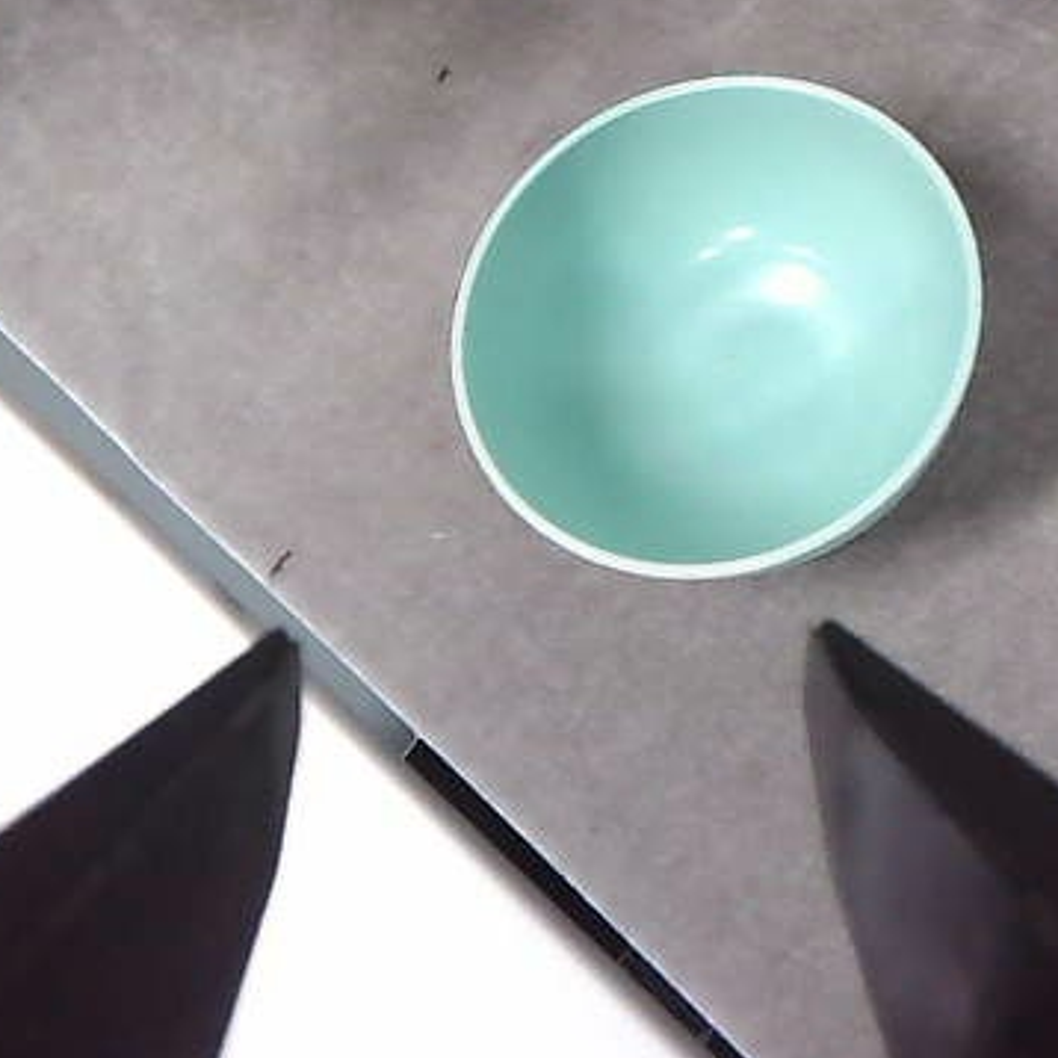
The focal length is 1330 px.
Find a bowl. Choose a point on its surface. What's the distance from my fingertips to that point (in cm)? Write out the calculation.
Where the fingertips would meet: pixel (557, 671), depth ~ 12.3 cm
Bowl: pixel (716, 326), depth ~ 34.9 cm
Ahead = object depth - fingertip depth = 34.9 - 12.3 = 22.6 cm
Right of the fingertips ~ 4.4 cm
Down from the fingertips ~ -3.6 cm
Total distance = sqrt(ahead**2 + right**2 + down**2) = sqrt(22.6**2 + 4.4**2 + (-3.6)**2) = 23.3 cm
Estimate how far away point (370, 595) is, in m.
0.360
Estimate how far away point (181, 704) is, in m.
0.106
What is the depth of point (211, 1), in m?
0.464
